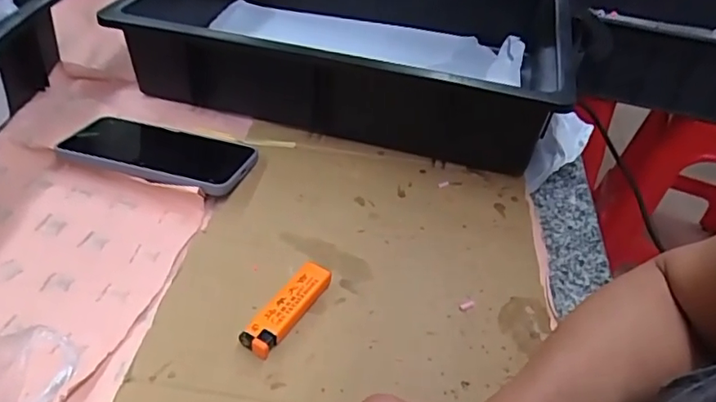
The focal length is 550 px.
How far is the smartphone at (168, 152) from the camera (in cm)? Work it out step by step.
Edges: (68, 136), (243, 179)
Actual size parallel to the image plane ≈ 16.1 cm
Apparent size = √((243 - 68)² + (179 - 136)²) = 180 px
Distance from the camera = focal length · actual size / apparent size = 550 · 16.1 / 180 = 49.2 cm
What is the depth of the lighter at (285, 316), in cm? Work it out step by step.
Edges: (321, 266), (249, 350)
Actual size parallel to the image plane ≈ 7.7 cm
Apparent size = √((321 - 249)² + (350 - 266)²) = 111 px
Distance from the camera = focal length · actual size / apparent size = 550 · 7.7 / 111 = 38.2 cm
